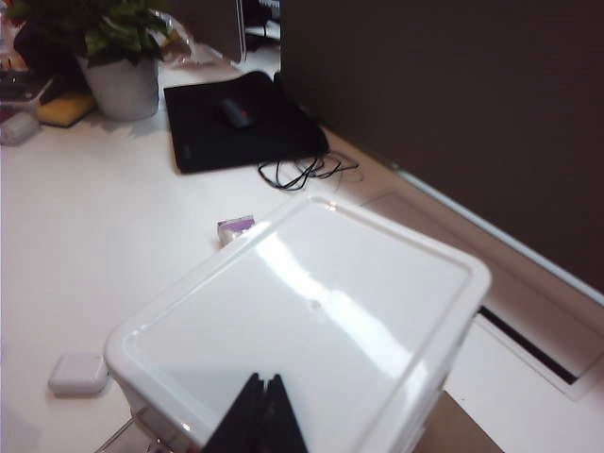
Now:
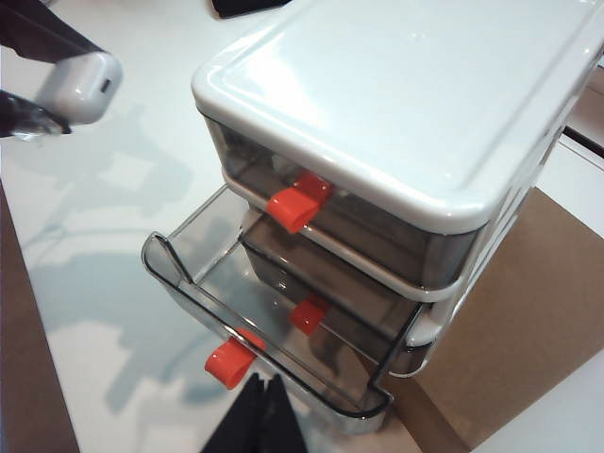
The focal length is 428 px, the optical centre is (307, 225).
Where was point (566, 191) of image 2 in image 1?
[483, 374]
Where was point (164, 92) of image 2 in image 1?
[114, 245]
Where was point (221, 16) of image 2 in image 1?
[182, 172]
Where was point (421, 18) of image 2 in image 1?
[320, 284]
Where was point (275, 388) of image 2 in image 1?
on the gripper
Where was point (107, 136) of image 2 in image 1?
[46, 289]
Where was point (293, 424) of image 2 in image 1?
on the gripper
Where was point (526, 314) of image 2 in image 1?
out of view
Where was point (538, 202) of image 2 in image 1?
[446, 407]
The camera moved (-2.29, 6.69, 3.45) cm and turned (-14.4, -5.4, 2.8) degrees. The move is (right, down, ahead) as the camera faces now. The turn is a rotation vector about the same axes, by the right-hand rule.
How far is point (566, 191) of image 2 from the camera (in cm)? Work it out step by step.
Match in image 1: (483, 374)
Lens distortion: small
With the camera's turn undone = (483, 374) rotated by (14.4, 5.4, -2.8) degrees = (526, 255)
Disparity in y = 255 − 191 = 64 px
Pixels from centre = 255 − 225 = 30 px
Depth = (focal length × move down − pixels from centre × move ahead) / disparity = (428 × 6.69 − 30 × 3.45) / 64 = (2863.32 − 103.5) / 64 = 2759.82 / 64 = 43.1 cm
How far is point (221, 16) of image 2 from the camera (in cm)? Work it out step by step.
Match in image 1: (182, 172)
Lens distortion: small
With the camera's turn undone = (182, 172) rotated by (14.4, 5.4, -2.8) degrees = (213, 65)
Disparity in y = 65 − 16 = 49 px
Pixels from centre = 65 − 225 = -160 px
Depth = (focal length × move down − pixels from centre × move ahead) / disparity = (428 × 6.69 − (-160) × 3.45) / 49 = (2863.32 − (-552)) / 49 = 3415.32 / 49 = 69.7 cm
